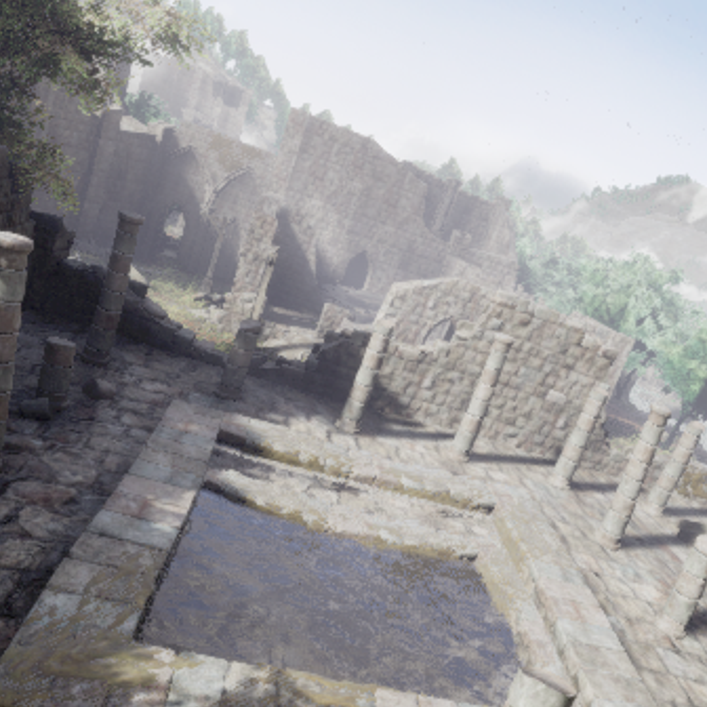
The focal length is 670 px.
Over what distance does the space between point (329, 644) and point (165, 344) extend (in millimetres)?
12844

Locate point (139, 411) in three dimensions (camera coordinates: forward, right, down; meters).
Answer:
(16.61, -4.87, 1.42)

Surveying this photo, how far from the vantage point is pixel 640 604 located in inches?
564

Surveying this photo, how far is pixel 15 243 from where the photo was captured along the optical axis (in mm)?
10957

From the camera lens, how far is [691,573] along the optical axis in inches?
519

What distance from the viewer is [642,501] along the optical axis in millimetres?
21663

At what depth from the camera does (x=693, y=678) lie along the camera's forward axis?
12.1 metres

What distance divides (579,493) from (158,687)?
1540cm

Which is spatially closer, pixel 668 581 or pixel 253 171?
pixel 668 581

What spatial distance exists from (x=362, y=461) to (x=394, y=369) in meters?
5.32

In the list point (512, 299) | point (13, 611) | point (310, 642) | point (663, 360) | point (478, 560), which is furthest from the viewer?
point (663, 360)

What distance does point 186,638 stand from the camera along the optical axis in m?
9.92

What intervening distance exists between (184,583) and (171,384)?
8.61 m

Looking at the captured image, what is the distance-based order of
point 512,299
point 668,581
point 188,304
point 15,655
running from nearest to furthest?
point 15,655, point 668,581, point 512,299, point 188,304

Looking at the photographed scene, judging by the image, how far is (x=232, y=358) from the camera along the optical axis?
61.7ft

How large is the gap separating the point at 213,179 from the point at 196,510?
40184 millimetres

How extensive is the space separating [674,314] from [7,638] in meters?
56.9

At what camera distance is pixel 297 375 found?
70.9 ft

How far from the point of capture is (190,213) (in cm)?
5058

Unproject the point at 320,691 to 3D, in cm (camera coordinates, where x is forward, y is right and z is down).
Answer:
(876, -38, 445)

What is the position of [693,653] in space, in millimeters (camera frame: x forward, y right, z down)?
(13011, 7160, 6315)

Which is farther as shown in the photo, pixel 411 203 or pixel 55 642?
pixel 411 203

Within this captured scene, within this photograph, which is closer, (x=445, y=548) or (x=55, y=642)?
(x=55, y=642)
